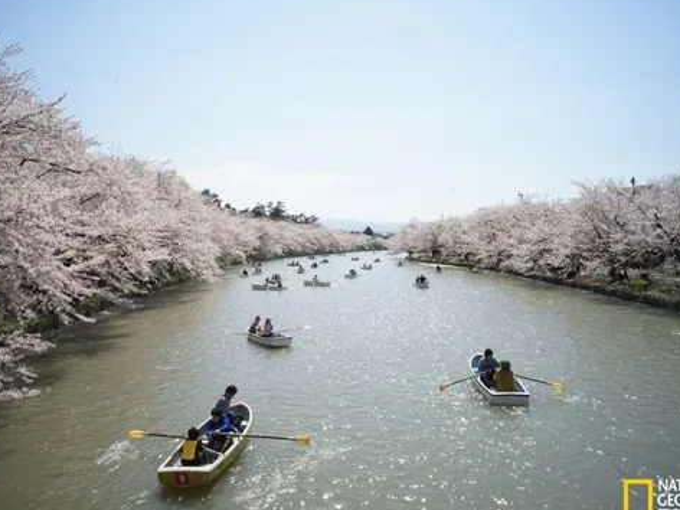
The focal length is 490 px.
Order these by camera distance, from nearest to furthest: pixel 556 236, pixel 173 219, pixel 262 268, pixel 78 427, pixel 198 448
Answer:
pixel 198 448 < pixel 78 427 < pixel 173 219 < pixel 556 236 < pixel 262 268

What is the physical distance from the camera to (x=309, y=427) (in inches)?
558

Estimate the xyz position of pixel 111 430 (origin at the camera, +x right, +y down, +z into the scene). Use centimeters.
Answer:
(-644, 492, 1365)

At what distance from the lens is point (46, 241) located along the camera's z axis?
41.5 ft

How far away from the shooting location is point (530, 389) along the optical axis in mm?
17655

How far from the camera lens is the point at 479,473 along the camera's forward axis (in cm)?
1167

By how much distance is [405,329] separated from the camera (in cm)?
2891

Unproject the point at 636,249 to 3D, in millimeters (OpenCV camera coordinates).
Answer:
(23331, -416, 39496)

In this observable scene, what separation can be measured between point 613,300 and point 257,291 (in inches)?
1169

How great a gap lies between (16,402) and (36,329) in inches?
359

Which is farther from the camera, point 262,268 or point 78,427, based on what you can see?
point 262,268

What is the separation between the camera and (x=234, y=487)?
35.4 feet

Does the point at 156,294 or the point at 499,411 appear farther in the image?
the point at 156,294

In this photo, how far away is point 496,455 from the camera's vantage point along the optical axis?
12.5 m

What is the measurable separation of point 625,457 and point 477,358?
7740 millimetres

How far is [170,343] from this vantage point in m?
23.9

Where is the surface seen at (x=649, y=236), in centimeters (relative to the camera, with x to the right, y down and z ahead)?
(2270, -134, 3683)

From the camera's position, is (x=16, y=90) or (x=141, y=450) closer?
(x=141, y=450)

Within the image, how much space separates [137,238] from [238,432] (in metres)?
16.3

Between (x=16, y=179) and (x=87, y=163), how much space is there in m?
10.5

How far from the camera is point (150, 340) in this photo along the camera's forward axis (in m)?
24.3

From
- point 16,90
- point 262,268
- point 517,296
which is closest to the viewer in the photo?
point 16,90

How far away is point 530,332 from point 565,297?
16134 millimetres
